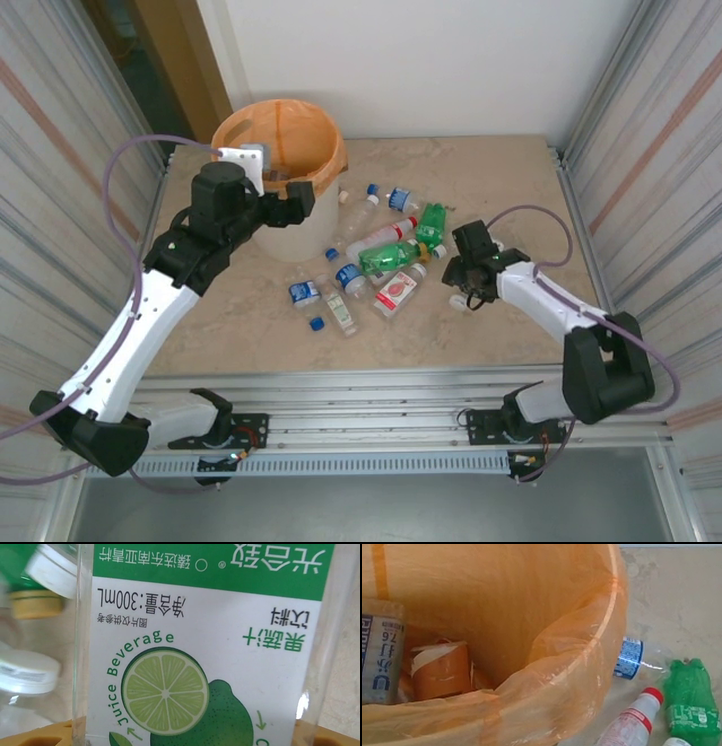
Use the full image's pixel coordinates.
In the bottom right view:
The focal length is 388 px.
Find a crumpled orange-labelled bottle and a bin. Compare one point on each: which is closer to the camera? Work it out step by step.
Crumpled orange-labelled bottle: at (443, 669), depth ≈ 37.2 cm
Bin: at (577, 614), depth ≈ 21.3 cm
Compare the depths: 21.3 < 37.2
Closer: bin
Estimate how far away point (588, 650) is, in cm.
18.8
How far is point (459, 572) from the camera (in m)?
0.393
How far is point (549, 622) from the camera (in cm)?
33.8
